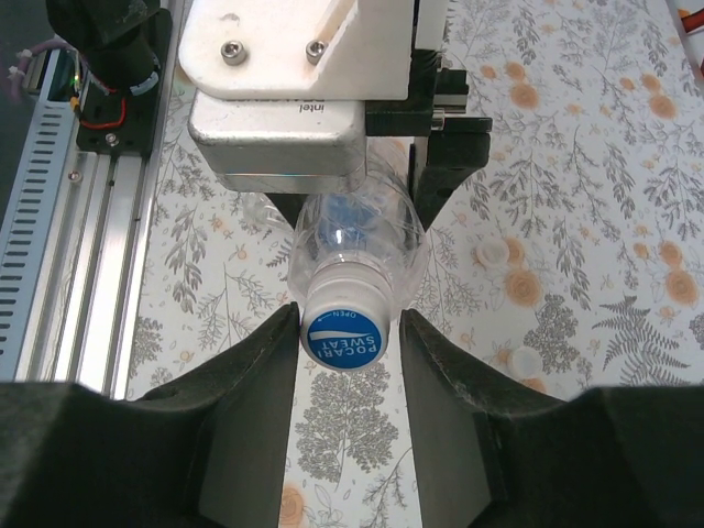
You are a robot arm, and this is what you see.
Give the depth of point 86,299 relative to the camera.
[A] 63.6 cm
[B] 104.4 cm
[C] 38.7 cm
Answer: C
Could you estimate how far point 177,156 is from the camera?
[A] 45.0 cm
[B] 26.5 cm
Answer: A
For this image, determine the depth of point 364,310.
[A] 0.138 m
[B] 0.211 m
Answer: A
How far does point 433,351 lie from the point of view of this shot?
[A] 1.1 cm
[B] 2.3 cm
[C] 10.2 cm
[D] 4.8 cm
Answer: C
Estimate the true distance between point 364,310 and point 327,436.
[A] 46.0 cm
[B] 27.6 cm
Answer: B
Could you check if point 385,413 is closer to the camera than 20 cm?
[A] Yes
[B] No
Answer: B
